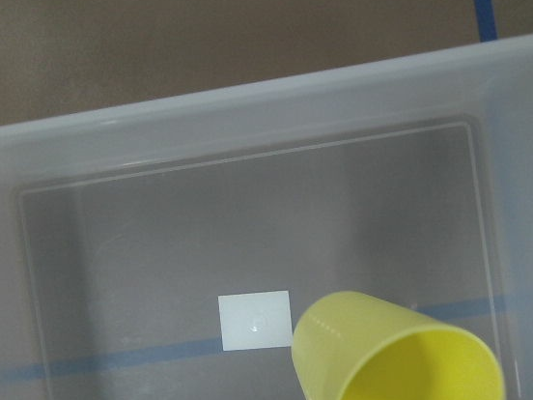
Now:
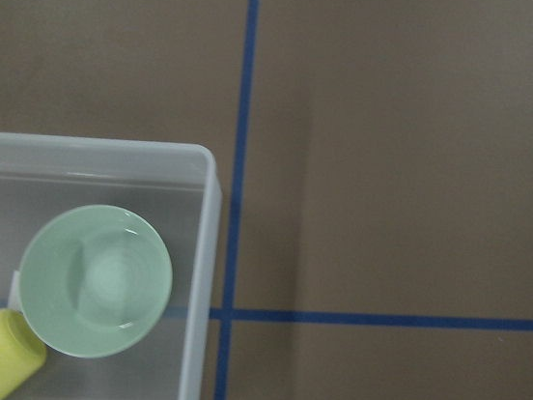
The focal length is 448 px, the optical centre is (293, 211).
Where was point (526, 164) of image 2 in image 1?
out of view
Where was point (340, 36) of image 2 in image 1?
out of view
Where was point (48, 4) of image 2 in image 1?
out of view
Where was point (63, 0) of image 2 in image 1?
out of view
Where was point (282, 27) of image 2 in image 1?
out of view
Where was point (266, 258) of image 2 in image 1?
out of view
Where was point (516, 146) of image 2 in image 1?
out of view
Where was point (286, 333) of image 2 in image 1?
out of view
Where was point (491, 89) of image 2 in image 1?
out of view
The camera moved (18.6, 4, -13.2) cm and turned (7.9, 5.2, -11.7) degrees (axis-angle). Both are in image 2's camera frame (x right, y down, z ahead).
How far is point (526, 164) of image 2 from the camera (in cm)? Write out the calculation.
Same point in image 1: out of view, so can't triangulate
Depth by eye ≈ 42.3 cm
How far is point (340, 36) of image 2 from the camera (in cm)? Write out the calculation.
Same point in image 1: out of view, so can't triangulate
Depth by eye ≈ 43.3 cm
